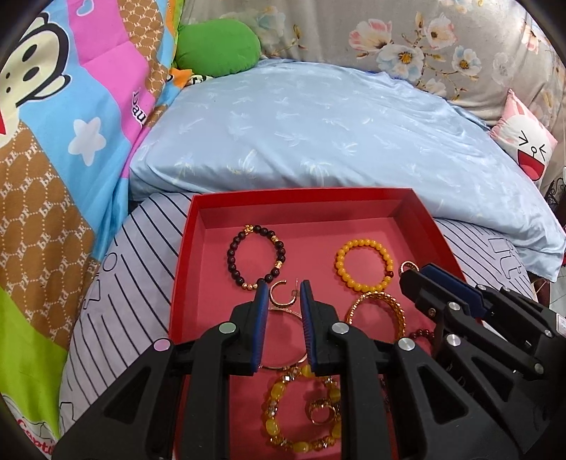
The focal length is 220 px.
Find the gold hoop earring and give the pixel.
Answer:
(281,296)

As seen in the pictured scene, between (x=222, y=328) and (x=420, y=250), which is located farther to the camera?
(x=420, y=250)

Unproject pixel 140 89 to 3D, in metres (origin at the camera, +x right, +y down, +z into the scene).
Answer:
(-0.247, -0.245, 0.258)

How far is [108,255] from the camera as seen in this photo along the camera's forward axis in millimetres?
199

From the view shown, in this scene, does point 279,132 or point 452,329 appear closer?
point 452,329

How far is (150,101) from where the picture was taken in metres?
0.297

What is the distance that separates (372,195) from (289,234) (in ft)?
0.325

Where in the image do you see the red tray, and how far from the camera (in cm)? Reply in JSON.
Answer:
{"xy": [184, 255], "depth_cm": 15.9}

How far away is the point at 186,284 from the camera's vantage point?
0.157m

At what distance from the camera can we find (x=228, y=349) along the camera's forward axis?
7.1 cm

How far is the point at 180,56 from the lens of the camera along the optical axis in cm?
48.7

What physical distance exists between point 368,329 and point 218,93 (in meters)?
0.551

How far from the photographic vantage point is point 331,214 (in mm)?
234

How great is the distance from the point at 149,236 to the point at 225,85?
0.493 m

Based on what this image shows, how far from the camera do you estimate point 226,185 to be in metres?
0.255

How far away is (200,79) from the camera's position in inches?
21.38

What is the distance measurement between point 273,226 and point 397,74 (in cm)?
98.3

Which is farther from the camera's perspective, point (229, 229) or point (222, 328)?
point (229, 229)

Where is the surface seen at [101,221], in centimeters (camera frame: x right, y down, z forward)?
(-23.1, -1.1, 20.5)
